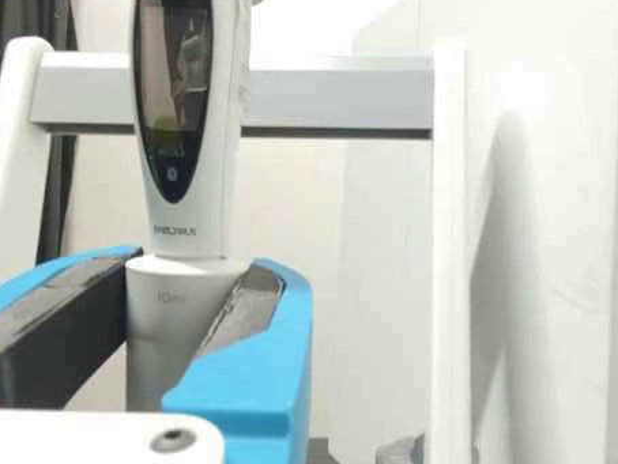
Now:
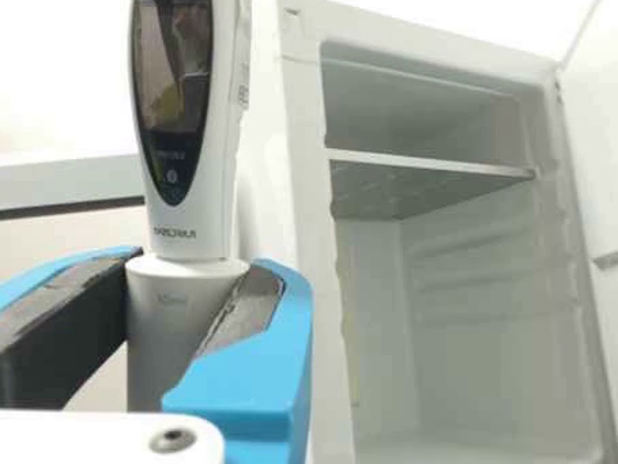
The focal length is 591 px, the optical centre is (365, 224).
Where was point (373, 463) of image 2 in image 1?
out of view
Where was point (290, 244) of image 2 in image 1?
[601, 217]
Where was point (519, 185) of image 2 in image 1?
out of view
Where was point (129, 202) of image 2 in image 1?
[376, 133]
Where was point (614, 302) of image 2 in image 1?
out of view
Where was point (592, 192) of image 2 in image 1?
out of view
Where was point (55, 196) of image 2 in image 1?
[290, 116]
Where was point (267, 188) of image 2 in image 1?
[563, 137]
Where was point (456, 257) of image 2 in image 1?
out of view
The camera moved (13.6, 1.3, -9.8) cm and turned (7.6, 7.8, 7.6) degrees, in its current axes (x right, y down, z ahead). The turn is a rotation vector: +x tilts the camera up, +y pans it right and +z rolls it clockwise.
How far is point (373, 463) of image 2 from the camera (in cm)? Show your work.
Match in image 1: out of view, so can't triangulate
Estimated depth: about 59.1 cm
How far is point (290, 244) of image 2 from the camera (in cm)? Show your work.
Match in image 1: (601, 217)
Lens distortion: small
With the camera's turn undone = (601, 217) rotated by (-7.6, -7.8, -7.6) degrees = (515, 269)
Parallax in x = 515 - 290 = 225 px
Pixels from centre = 515 - 365 = 150 px
Depth = (focal length * move right - pixels from centre * move ahead) / parallax = (591 * 13.6 - 150 * (-9.8)) / 225 = (8037.6 - (-1470)) / 225 = 9507.6 / 225 = 42.3 cm
